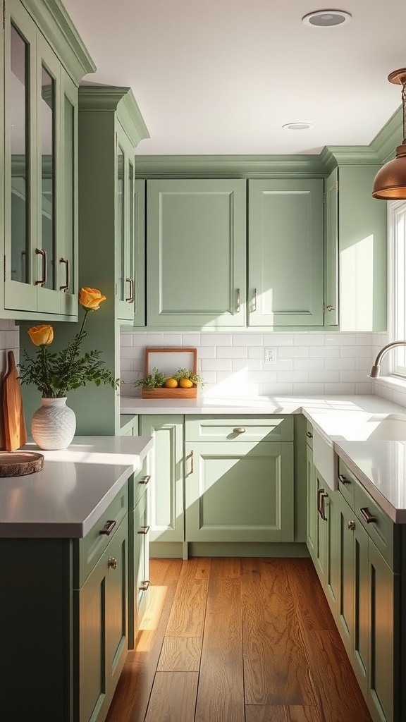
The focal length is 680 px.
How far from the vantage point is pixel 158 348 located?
15.2 feet

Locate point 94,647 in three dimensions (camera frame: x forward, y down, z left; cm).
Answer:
(200, 84, 32)

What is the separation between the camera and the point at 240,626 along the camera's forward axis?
126 inches

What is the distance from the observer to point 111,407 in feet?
10.2

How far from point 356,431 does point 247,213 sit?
167 cm

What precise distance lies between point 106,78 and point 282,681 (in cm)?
260

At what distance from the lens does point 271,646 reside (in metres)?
3.00

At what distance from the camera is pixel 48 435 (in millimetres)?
2609

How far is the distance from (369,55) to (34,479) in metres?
2.03

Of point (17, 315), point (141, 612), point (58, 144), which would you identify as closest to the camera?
point (17, 315)

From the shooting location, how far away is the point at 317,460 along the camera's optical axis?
11.1ft

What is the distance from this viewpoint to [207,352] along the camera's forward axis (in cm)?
465

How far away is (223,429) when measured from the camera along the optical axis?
404cm

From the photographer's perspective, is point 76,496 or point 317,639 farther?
point 317,639

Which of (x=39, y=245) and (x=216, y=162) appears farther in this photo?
(x=216, y=162)

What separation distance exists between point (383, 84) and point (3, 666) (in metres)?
2.69

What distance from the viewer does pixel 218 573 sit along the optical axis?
3.90 metres

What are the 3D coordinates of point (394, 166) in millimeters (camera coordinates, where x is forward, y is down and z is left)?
(2344, -670, -660)

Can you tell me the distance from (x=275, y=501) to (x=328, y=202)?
1.87 metres

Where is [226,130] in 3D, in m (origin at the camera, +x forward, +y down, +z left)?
(3.69, -1.25, -0.13)

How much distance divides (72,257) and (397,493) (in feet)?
5.29

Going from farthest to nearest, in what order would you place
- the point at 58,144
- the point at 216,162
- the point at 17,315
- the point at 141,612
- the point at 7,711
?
the point at 216,162
the point at 141,612
the point at 58,144
the point at 17,315
the point at 7,711

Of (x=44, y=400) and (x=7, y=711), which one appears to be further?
(x=44, y=400)
